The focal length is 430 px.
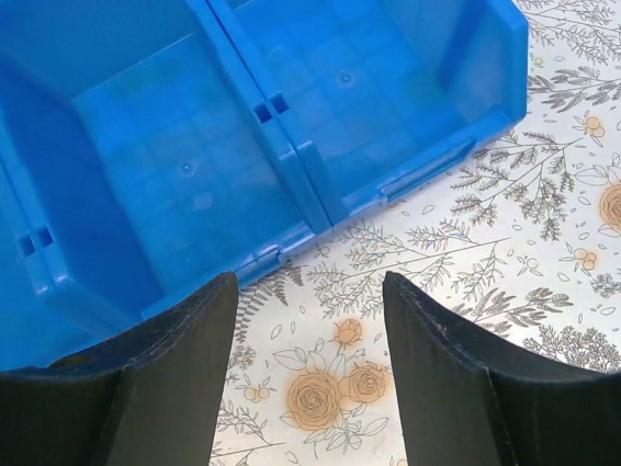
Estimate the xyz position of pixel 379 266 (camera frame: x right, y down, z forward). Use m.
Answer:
(0.053, 0.026, 0.333)

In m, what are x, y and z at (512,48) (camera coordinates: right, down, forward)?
(0.119, -0.108, 0.249)

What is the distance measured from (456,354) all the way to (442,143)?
23.9 centimetres

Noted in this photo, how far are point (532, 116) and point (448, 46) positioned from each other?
9.6cm

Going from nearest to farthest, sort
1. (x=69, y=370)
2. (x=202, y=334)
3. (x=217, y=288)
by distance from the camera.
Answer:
(x=69, y=370) → (x=202, y=334) → (x=217, y=288)

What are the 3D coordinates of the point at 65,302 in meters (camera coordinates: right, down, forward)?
(-0.137, 0.039, 0.240)

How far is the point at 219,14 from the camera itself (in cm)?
25.5

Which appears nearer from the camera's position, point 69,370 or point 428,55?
point 69,370

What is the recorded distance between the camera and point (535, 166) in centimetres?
33.8

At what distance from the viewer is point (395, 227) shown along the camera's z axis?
0.34 m

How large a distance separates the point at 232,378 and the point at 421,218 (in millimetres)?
191

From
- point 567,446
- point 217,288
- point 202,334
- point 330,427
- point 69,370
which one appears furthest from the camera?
point 330,427

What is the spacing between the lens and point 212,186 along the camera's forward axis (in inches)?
13.91

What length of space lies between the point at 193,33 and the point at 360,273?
10.09 inches

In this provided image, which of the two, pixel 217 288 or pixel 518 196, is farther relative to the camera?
pixel 518 196

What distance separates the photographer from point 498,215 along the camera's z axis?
0.33m

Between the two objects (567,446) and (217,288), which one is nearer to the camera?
(567,446)

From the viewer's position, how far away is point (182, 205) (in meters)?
0.35

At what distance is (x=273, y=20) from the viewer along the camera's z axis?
0.38 m

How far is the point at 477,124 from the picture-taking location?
293 millimetres

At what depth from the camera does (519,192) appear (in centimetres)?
33.5

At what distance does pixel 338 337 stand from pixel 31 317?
0.25m

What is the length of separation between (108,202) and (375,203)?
0.20 metres
